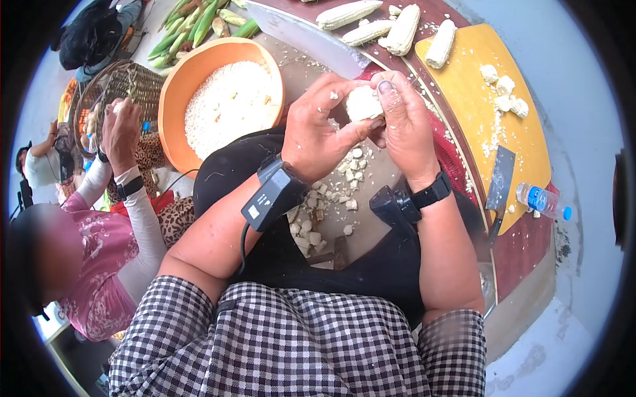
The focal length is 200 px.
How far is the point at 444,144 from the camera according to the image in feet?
1.38

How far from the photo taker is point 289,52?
25.67 inches

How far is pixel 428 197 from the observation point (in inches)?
8.01

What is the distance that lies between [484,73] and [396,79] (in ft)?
1.52

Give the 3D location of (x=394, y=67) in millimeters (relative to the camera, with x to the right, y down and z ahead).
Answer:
(185, -319, 387)

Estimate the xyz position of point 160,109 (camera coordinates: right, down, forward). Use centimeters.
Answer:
(-60.7, -34.8, 54.5)

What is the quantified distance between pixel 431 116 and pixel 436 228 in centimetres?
34.5

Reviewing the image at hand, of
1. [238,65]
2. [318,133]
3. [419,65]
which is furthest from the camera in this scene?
[238,65]

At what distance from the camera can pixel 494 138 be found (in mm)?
380

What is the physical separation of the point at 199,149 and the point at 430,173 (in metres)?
0.79

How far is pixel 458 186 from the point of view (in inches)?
18.33

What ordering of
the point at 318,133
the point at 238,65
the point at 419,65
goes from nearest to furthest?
the point at 318,133 → the point at 419,65 → the point at 238,65

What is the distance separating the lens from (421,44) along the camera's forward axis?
0.34m

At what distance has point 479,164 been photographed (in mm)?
403

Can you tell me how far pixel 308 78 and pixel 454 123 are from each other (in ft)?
1.76

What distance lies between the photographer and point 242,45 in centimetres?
58.4

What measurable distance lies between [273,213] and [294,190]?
30mm

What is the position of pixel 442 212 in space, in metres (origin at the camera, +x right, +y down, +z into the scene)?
(0.142, 0.015, 0.200)

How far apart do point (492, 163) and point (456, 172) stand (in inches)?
4.77

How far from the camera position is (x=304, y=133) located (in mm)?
181

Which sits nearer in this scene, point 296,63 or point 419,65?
point 419,65

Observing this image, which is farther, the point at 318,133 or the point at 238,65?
the point at 238,65

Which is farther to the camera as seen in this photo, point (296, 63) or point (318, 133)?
point (296, 63)
